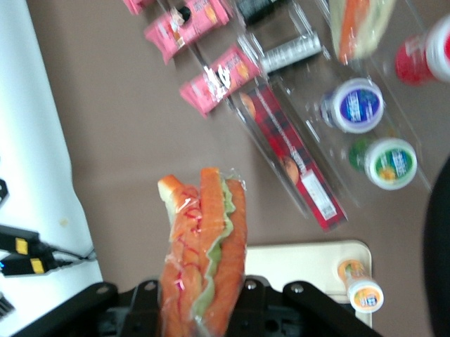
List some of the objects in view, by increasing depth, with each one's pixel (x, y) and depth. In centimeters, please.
- red bottle: [420, 60], 26.9 cm
- green-labeled bottle: [391, 163], 31.7 cm
- pink snack packet: [175, 29], 41.3 cm
- pink snack packet: [233, 69], 41.6 cm
- orange-labeled bottle: [364, 294], 45.0 cm
- clear plastic organizer: [286, 38], 45.5 cm
- clear plastic organizer: [299, 88], 45.8 cm
- white tray: [317, 264], 53.5 cm

